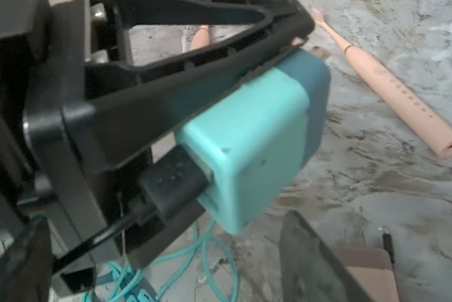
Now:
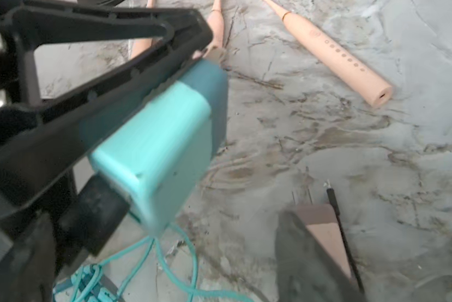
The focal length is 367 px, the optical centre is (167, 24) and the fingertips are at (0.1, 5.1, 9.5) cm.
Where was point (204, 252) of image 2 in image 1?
[246, 274]
